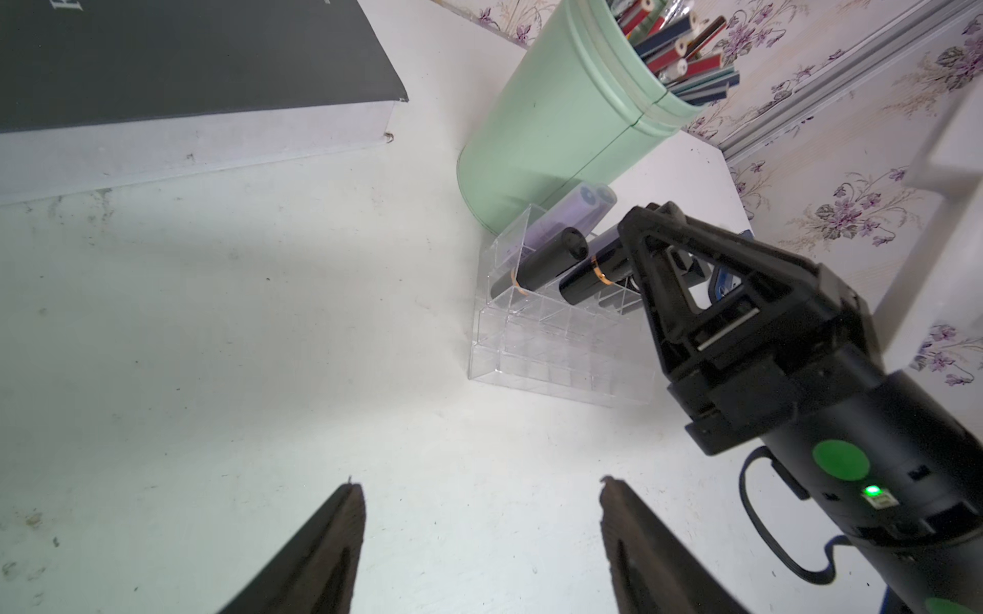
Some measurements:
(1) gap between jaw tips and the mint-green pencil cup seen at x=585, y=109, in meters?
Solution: Around 0.185 m, I'd say.
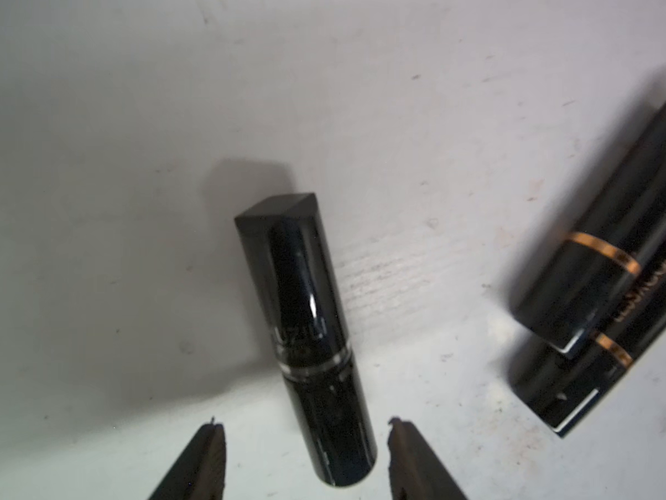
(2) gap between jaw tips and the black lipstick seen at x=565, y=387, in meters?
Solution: Around 0.084 m, I'd say.
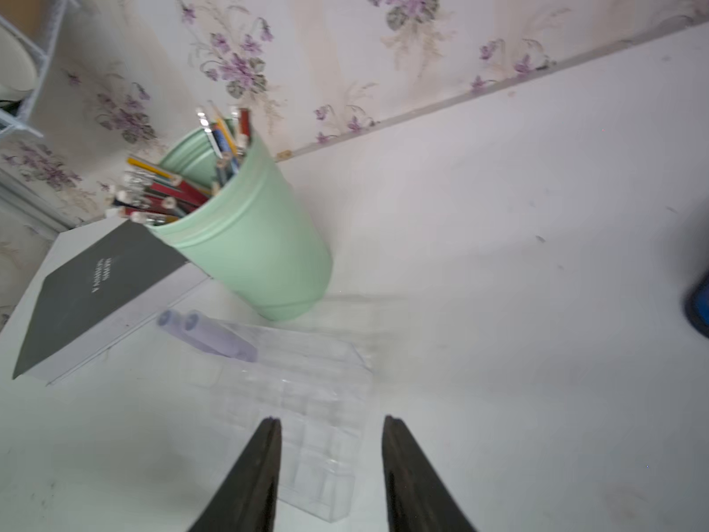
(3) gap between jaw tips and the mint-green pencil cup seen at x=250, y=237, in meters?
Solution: Around 0.155 m, I'd say.
